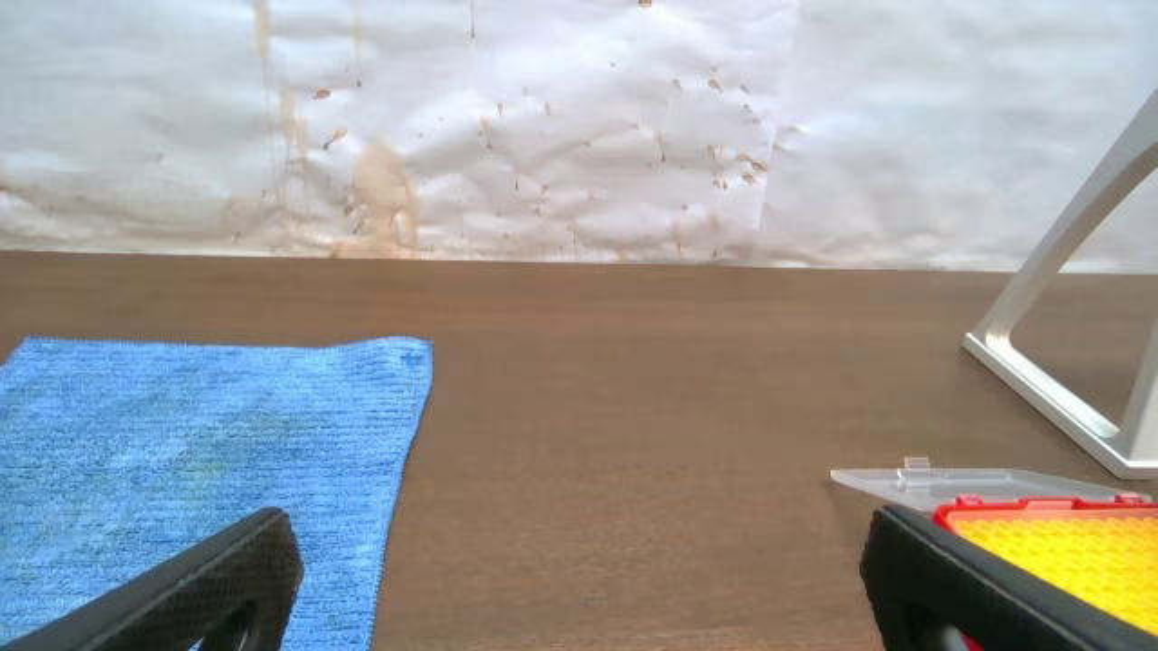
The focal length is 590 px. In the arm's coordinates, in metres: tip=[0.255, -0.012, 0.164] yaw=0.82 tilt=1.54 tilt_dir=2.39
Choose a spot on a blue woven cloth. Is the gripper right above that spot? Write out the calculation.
Blue woven cloth: pixel (167, 436)
Spot straight below the gripper: below the image
Error right in the image ≈ -0.248 m
Error up in the image ≈ 0.200 m
Image right, in the arm's axes = (cos(yaw), sin(yaw)) = (cos(0.82), sin(0.82)) = (0.682, 0.731)
Image up, in the arm's axes = (-sin(yaw), cos(yaw)) = (-0.731, 0.682)
Move = error right × image right + error up × image up = -0.248 × (0.682, 0.731) + 0.200 × (-0.731, 0.682) = (-0.315, -0.045) m
New position = tip + move = (0.255, -0.012) + (-0.315, -0.045) = (-0.060, -0.057) m
Length of the move = √((-0.315)² + (-0.045)²) = 0.318 m
Lined up (within 0.02 m)? 0.318 ≥ 0.02, so no
